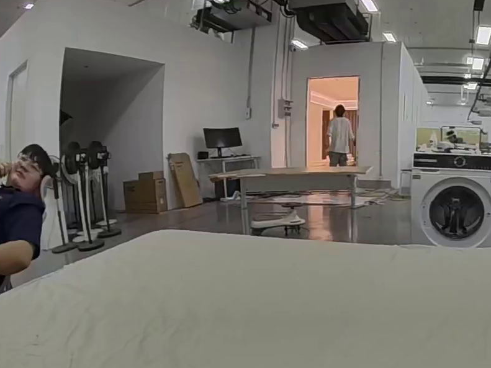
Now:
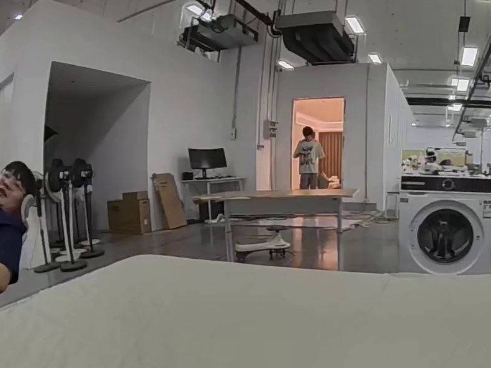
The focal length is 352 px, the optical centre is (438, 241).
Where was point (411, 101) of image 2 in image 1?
[426, 80]
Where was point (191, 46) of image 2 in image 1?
[204, 28]
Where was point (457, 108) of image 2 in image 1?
[473, 87]
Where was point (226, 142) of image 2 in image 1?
[241, 121]
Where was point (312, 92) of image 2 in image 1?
[326, 71]
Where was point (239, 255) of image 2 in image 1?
[255, 231]
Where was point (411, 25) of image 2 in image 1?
[425, 4]
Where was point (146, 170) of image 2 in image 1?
[161, 151]
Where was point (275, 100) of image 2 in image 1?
[290, 79]
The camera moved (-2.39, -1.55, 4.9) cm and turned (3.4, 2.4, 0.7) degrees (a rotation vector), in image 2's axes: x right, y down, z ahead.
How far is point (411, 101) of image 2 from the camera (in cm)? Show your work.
In image 1: (426, 80)
Lens distortion: too large to triangulate
Depth by eye ≈ 835.1 cm
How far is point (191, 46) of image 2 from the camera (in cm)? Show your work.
In image 1: (204, 28)
Lens distortion: too large to triangulate
Depth by eye ≈ 487.5 cm
